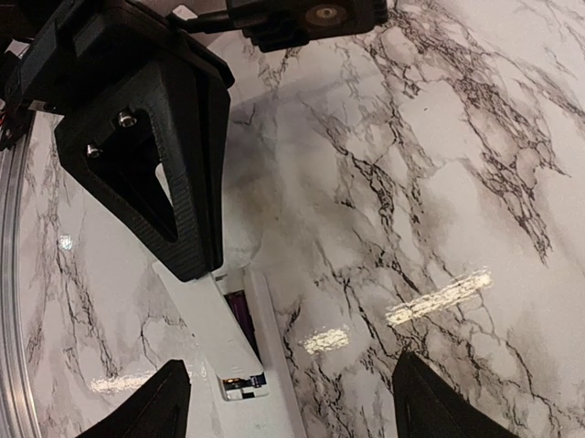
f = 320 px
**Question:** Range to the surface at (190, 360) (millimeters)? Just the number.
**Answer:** 158

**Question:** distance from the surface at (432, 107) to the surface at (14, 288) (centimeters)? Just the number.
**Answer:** 37.5

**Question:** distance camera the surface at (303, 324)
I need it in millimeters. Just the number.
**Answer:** 150

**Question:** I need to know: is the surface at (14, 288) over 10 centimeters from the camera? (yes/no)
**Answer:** yes

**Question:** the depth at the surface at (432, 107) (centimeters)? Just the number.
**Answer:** 16.7

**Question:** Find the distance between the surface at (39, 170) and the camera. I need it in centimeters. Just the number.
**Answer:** 25.3

